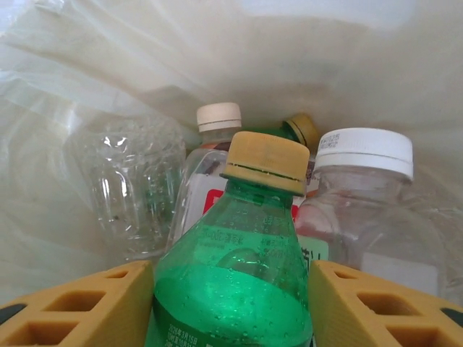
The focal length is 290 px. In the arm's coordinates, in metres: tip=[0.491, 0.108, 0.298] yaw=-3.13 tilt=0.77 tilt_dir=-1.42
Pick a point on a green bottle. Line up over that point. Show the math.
Green bottle: pixel (239, 267)
Going straight down, the gripper lands at: (231, 274)
Error right in the image ≈ 0.003 m
Error up in the image ≈ 0.003 m
Image right, in the arm's axes = (cos(yaw), sin(yaw)) = (cos(-3.13), sin(-3.13)) = (-1.000, -0.012)
Image up, in the arm's axes = (-sin(yaw), cos(yaw)) = (0.012, -1.000)
Move = error right × image right + error up × image up = 0.003 × (-1.000, -0.012) + 0.003 × (0.012, -1.000) = (-0.003, -0.003) m
Goal = tip + move = (0.491, 0.108) + (-0.003, -0.003) = (0.488, 0.105) m
Distance to move = √((-0.003)² + (-0.003)²) = 0.004 m
Lined up to begin with (within 0.02 m)? 0.004 < 0.02, so yes
